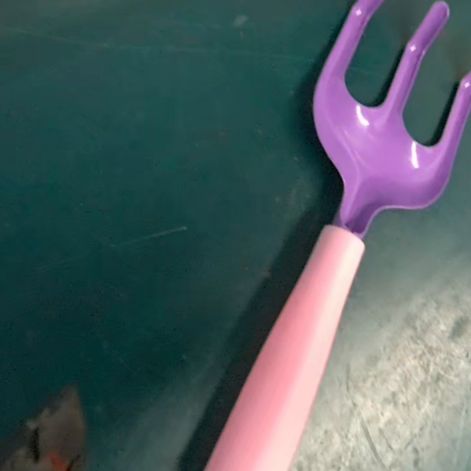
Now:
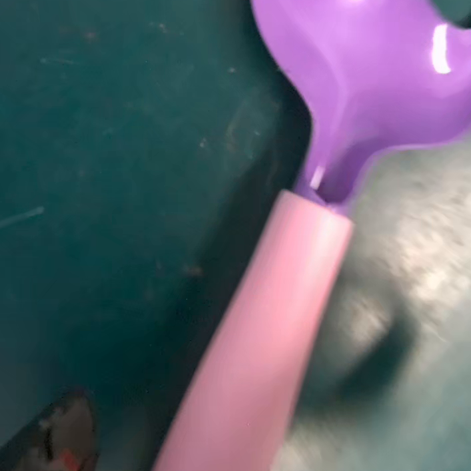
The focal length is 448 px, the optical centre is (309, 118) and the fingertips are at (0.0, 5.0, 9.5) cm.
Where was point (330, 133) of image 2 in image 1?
[353, 194]
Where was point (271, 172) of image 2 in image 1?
[315, 219]
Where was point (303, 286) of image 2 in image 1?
[338, 279]
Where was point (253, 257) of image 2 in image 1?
[308, 260]
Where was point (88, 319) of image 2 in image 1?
[202, 298]
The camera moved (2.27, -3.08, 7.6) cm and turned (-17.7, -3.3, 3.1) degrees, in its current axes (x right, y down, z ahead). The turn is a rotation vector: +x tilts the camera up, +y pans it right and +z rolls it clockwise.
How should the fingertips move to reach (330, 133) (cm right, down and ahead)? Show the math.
Match in image 1: (353, 194)
Lens distortion: small, but non-square pixels can throw off triangulation
Depth ~ 10.4 cm
Right of the camera = (x - centre x) * depth / focal length = (330 - 309) * 10.4 / 448 = 0.5 cm
Down from the camera = (y - centre y) * depth / focal length = (133 - 118) * 10.4 / 448 = 0.3 cm
From the fingertips = (right, down, depth) - fingertips = (0.5, 0.3, 10.4) - (0.0, 5.0, 9.5) = (0.5, -4.7, 0.9) cm
If I closed now, would that point be between the fingertips? no
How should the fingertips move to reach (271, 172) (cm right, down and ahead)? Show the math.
Match in image 1: (315, 219)
Lens distortion: small, but non-square pixels can throw off triangulation
Depth ~ 10.7 cm
Right of the camera = (x - centre x) * depth / focal length = (271 - 309) * 10.7 / 448 = -0.9 cm
Down from the camera = (y - centre y) * depth / focal length = (172 - 118) * 10.7 / 448 = 1.3 cm
From the fingertips = (right, down, depth) - fingertips = (-0.9, 1.3, 10.7) - (0.0, 5.0, 9.5) = (-0.9, -3.7, 1.2) cm
If I closed now, would that point be between the fingertips? no
